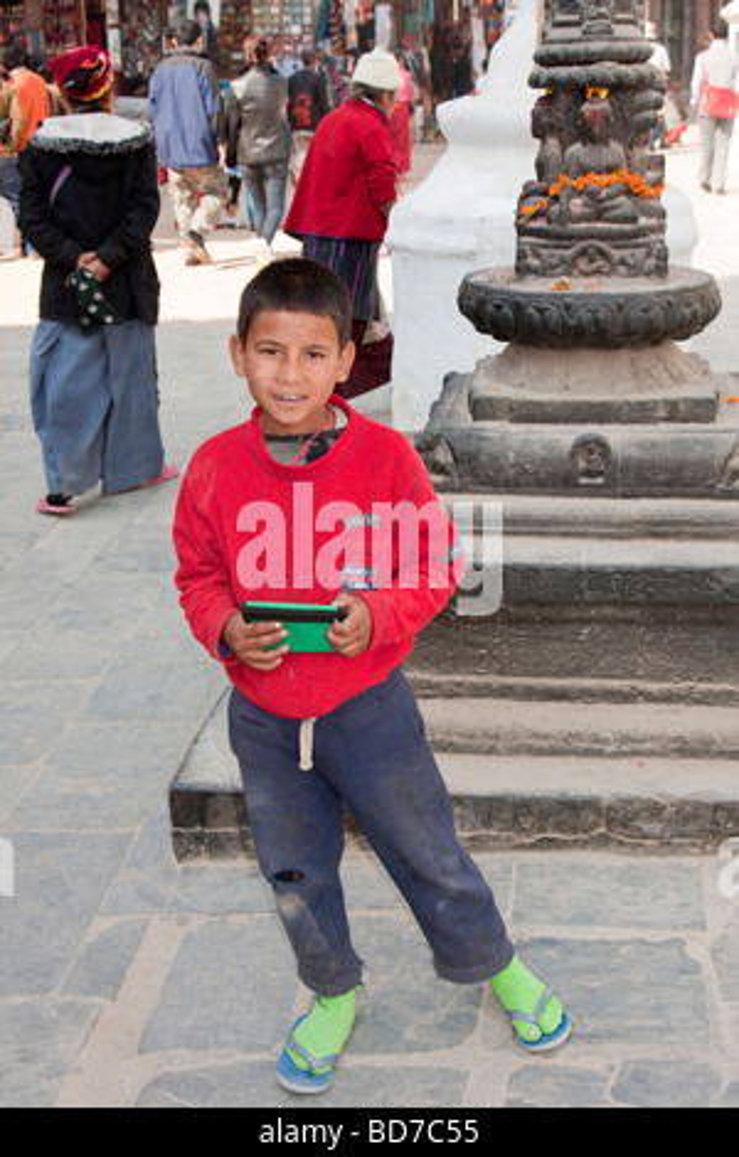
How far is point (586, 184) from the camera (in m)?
3.69
